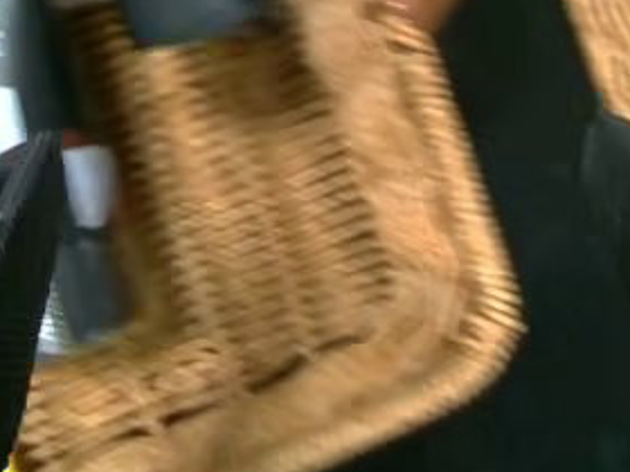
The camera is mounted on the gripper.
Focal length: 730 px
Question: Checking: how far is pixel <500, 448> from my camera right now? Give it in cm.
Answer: About 25.7 cm

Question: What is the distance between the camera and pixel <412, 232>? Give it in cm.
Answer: About 21.3 cm

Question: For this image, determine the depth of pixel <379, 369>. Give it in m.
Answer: About 0.203 m

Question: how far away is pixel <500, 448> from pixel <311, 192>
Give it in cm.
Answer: About 10.8 cm

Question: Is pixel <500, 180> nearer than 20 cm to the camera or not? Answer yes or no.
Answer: No

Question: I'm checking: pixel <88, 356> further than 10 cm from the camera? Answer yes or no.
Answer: Yes

